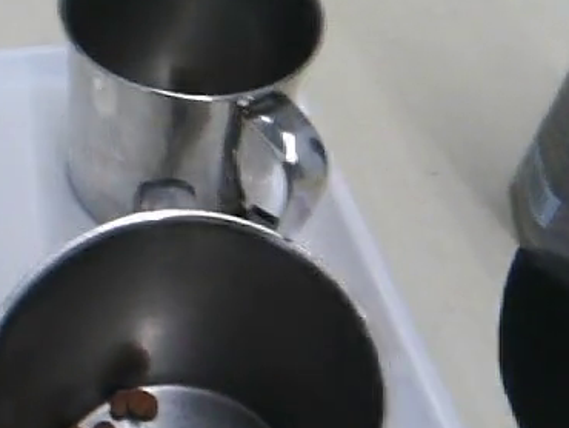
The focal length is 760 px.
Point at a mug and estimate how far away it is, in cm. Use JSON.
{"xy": [194, 26], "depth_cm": 28.6}
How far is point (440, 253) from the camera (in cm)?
27.8
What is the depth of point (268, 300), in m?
0.199
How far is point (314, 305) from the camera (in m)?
0.187
